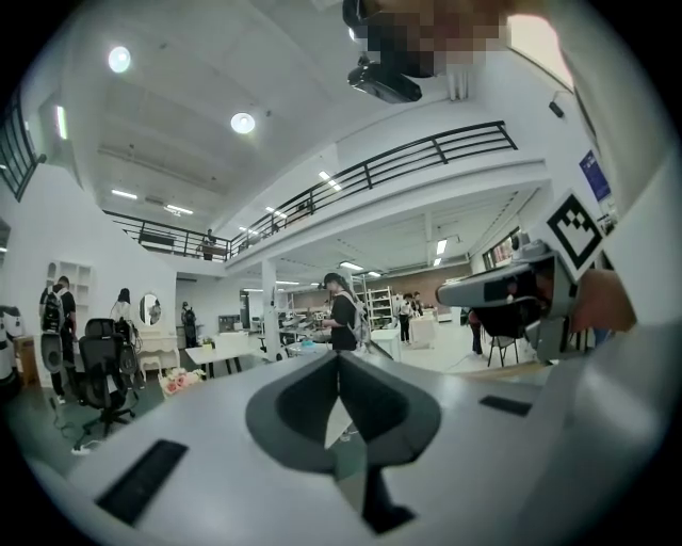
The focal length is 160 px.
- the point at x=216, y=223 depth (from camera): 612 cm
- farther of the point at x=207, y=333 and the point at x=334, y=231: The point at x=207, y=333
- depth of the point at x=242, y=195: 501 cm
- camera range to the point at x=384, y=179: 249 cm
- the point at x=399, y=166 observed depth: 238 cm
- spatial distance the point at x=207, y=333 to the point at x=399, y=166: 728 cm
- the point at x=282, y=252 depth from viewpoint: 323 cm
